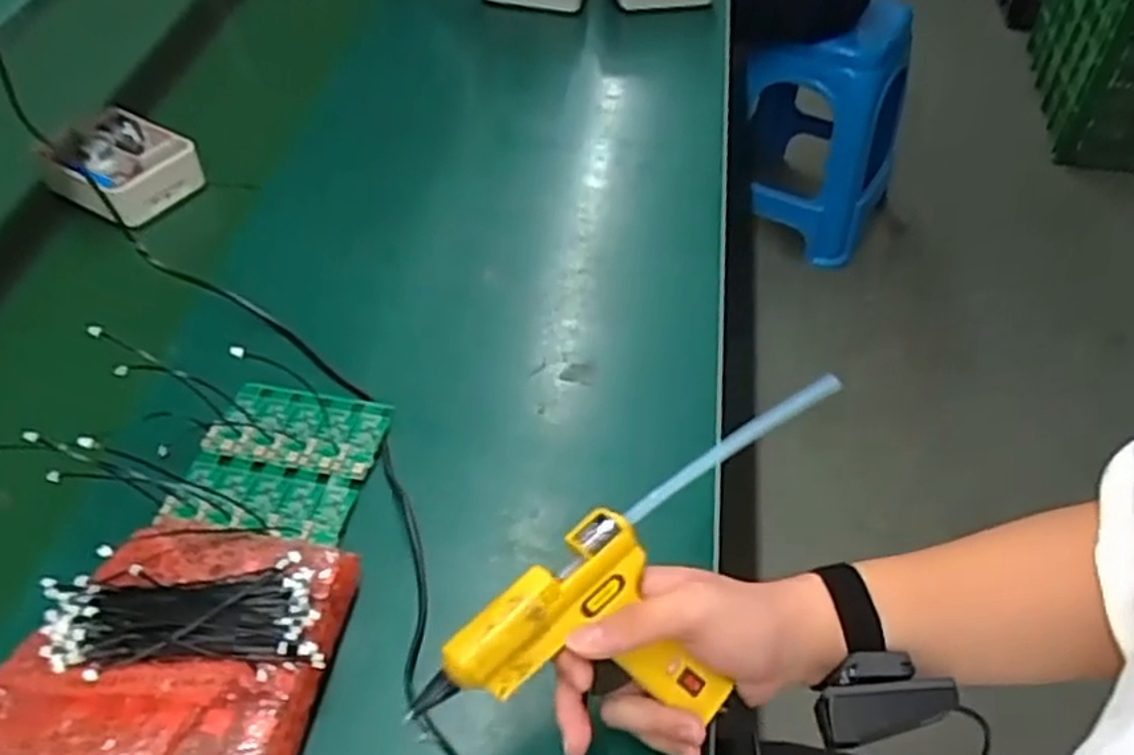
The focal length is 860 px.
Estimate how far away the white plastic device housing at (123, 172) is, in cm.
80.7
